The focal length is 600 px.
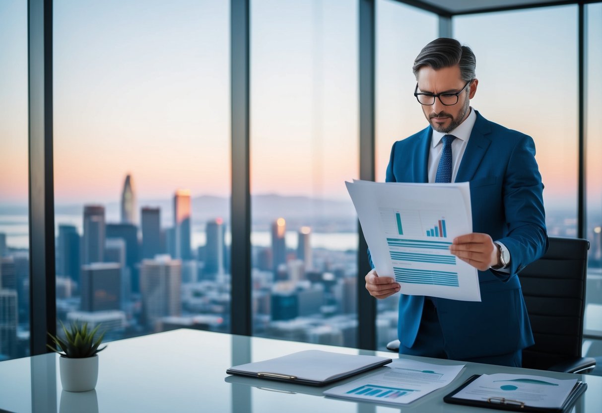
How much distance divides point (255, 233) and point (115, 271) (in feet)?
2.74

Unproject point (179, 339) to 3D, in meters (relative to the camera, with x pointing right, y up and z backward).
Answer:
(-0.41, -0.45, -2.05)

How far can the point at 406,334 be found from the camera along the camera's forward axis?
1.91m

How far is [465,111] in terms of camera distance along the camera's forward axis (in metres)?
1.89

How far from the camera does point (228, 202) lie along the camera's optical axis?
3.33 m

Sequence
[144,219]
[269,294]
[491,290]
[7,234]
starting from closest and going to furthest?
[491,290], [7,234], [144,219], [269,294]

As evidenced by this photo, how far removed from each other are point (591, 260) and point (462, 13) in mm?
1905

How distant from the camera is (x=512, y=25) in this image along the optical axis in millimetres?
4090

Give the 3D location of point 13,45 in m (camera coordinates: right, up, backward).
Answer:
(-1.22, 0.68, -2.55)

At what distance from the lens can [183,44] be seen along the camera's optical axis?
3230 mm

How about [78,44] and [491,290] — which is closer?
[491,290]

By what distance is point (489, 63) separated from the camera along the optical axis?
162 inches

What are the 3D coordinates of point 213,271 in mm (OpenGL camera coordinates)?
(-480, -354, -3285)

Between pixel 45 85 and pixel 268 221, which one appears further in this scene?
pixel 268 221

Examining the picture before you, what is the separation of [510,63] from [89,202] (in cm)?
287

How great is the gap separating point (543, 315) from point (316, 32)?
225 centimetres

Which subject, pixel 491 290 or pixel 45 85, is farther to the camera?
pixel 45 85

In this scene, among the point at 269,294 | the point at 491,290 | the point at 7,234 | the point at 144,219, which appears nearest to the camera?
the point at 491,290

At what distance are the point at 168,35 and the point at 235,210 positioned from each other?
0.99 m

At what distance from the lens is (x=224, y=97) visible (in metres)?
3.33

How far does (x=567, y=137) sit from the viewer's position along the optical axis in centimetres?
398

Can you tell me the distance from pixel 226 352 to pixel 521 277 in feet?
3.89

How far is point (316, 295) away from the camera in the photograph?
151 inches
